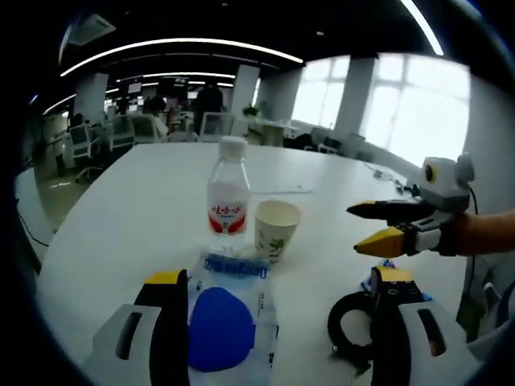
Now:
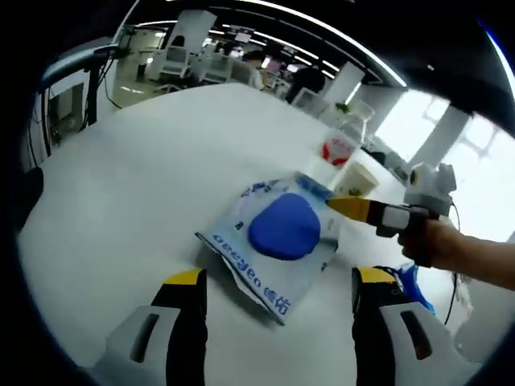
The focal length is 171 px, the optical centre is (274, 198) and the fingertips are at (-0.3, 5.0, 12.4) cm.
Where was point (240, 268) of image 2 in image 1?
out of view
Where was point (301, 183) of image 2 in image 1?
[212, 267]
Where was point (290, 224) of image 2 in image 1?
[222, 326]
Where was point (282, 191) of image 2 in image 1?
[197, 291]
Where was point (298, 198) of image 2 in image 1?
[215, 290]
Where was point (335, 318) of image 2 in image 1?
out of view
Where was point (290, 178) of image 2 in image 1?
[198, 266]
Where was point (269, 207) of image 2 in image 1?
[192, 319]
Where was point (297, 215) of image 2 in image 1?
[223, 312]
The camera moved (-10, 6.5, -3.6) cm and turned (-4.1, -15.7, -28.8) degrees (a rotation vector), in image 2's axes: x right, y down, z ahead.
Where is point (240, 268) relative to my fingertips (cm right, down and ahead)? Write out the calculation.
Same point in image 1: out of view, so can't triangulate
Estimated depth ≈ 12.2 cm
Right of the camera ≈ -2.6 cm
Down from the camera ≈ 5.4 cm
From the fingertips = (right, down, depth) − fingertips = (-2.6, 5.4, 12.2) − (-0.3, 5.0, 12.4) = (-2.3, 0.4, -0.2) cm
Would the fingertips close on that exact spot? maybe
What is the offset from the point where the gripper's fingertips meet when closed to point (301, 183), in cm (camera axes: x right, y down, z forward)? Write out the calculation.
Same point in image 1: (212, 267)
Lens distortion: too large to triangulate
Estimated depth ≈ 27.2 cm
Right of the camera = (x − centre x) × depth / focal length = (301 − 274) × 27.2 / 171 = 4.3 cm
Down from the camera = (y − centre y) × depth / focal length = (183 − 198) × 27.2 / 171 = -2.4 cm
From the fingertips = (right, down, depth) − fingertips = (4.3, -2.4, 27.2) − (-0.3, 5.0, 12.4) = (4.6, -7.4, 14.8) cm
Would the fingertips close on that exact spot? no
